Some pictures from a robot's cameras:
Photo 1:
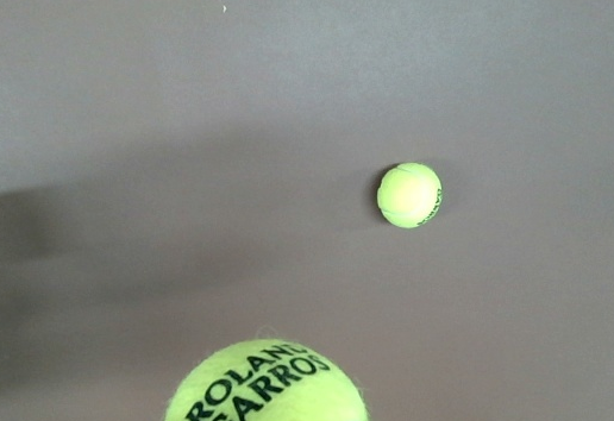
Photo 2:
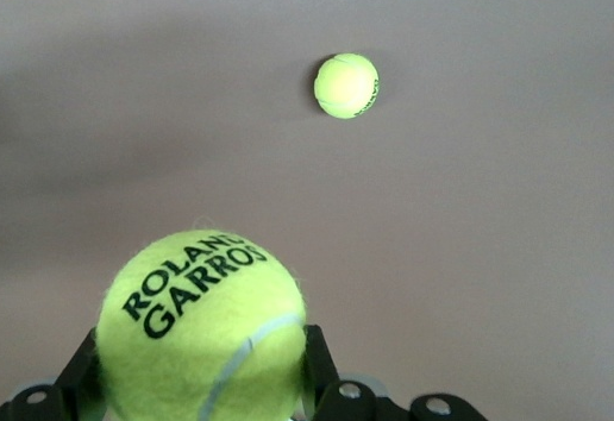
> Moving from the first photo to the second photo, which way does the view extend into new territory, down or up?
down
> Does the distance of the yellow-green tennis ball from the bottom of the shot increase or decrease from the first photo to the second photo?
increase
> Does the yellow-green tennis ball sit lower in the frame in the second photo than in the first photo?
no
